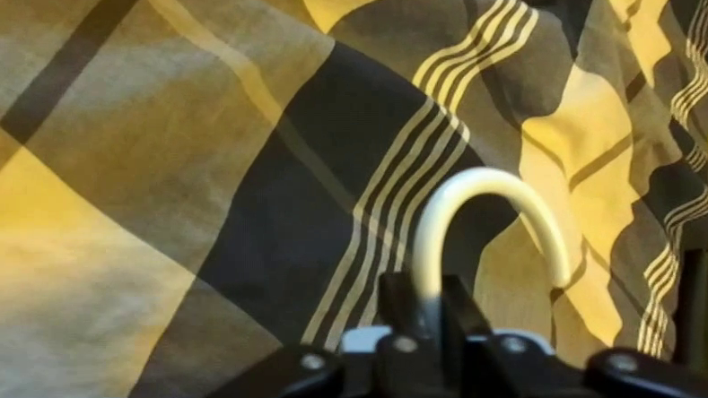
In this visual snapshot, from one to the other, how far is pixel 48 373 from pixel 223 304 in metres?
0.07

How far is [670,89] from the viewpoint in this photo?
690 millimetres

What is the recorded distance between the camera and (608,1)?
518 millimetres

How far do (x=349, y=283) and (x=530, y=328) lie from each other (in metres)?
0.16

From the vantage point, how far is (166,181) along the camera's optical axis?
0.23m

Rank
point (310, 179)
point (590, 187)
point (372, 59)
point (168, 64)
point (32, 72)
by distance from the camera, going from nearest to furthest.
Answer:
point (32, 72) → point (168, 64) → point (310, 179) → point (372, 59) → point (590, 187)

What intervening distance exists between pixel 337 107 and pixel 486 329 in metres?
0.18

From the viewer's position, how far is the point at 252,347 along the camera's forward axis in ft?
0.81

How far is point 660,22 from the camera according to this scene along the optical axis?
0.70 meters

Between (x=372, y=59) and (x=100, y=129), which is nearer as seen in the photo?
(x=100, y=129)

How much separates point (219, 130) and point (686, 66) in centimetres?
59.2

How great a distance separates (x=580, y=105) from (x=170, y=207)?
0.32 m

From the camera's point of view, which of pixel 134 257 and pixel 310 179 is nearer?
pixel 134 257

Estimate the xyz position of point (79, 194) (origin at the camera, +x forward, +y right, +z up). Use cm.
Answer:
(20.4, -8.7, 0.2)

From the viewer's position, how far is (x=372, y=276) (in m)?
0.30

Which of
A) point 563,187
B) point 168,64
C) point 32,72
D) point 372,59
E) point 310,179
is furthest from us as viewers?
point 563,187

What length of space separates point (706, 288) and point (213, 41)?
1.782 ft

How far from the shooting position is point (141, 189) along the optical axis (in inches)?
8.67

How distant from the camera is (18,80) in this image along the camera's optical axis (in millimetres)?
194

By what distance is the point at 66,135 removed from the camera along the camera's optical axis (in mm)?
203

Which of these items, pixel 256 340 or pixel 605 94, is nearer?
pixel 256 340

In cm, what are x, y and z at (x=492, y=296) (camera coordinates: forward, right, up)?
(37.7, 7.7, -5.5)

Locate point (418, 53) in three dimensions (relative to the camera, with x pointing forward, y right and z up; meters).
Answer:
(0.368, 0.034, 0.078)
